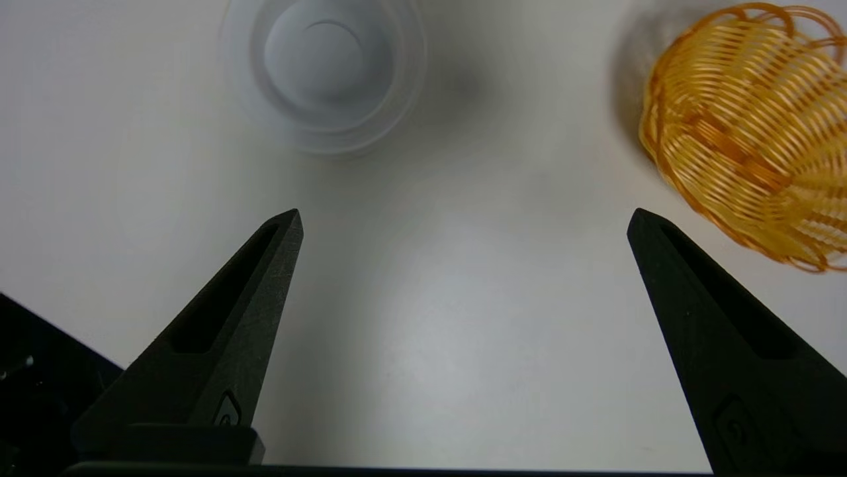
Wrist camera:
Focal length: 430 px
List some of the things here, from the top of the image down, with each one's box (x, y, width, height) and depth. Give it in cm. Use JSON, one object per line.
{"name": "clear plastic bowl", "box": [220, 0, 207, 154], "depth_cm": 25.8}
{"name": "yellow wicker basket", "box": [639, 3, 208, 269], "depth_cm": 25.7}

